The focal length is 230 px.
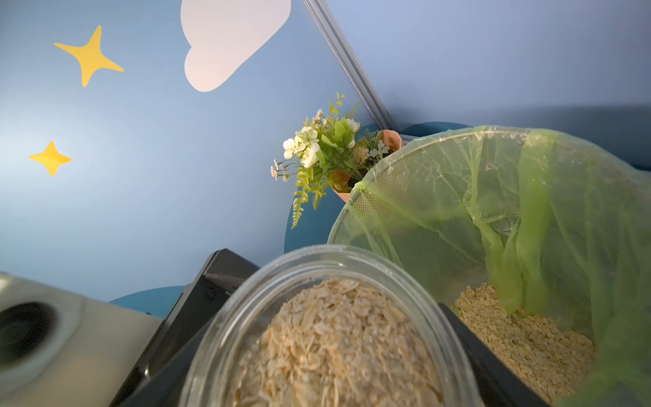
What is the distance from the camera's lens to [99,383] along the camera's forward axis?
0.104 metres

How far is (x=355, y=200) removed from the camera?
0.325 m

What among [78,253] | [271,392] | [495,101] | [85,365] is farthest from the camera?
[78,253]

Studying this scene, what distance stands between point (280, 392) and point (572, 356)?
0.396m

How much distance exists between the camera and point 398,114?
2.197 feet

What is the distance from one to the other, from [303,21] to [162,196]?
0.533m

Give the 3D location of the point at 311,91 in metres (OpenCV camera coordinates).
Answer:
(-0.041, -0.254, 0.630)

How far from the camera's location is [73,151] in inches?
18.29

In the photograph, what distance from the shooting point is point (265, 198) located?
661mm

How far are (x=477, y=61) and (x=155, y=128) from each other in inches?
25.98

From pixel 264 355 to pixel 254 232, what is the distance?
2.084 feet

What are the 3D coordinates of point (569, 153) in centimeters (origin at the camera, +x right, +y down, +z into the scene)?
(19.2, -2.7, 17.9)

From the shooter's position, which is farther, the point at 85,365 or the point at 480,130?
the point at 480,130

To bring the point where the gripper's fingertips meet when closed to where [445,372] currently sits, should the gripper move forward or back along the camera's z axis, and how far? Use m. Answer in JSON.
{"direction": "back", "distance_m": 0.026}

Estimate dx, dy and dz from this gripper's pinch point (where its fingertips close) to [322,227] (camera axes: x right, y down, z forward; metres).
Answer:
(-0.010, 0.064, 0.666)

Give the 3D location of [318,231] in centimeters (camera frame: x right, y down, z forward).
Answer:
(-2.5, 12.7, 75.9)

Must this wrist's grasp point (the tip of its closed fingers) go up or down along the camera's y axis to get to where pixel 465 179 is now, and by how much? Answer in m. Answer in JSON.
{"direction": "up", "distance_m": 0.063}

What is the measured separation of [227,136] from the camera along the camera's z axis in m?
0.576

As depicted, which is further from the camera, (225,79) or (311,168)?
(225,79)

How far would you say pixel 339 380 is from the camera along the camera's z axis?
0.070m

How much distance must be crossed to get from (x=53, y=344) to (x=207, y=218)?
557 mm

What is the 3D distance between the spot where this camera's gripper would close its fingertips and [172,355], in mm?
87

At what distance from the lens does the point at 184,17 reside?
47.8 centimetres

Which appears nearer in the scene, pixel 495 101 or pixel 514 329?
pixel 514 329

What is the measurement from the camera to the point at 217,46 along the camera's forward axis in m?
0.515

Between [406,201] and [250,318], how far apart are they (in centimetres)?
28.6

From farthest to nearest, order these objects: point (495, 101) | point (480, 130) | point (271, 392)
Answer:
point (495, 101) → point (480, 130) → point (271, 392)
